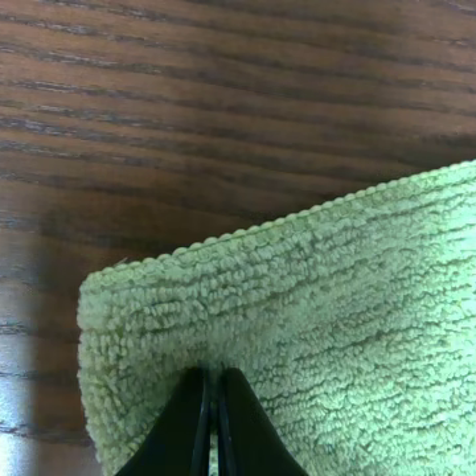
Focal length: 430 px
**Do the fingers need to come up or go down in the wrist cam's view to aim at the lime-green cloth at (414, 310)?**
Up.

**Find the left/right offset of the lime-green cloth relative to the tips of the gripper. No need to be exact.**
0.05 m right.

**Forward gap along the gripper's pointing direction between gripper tips and the lime-green cloth? No need to be exact.**
0.01 m.

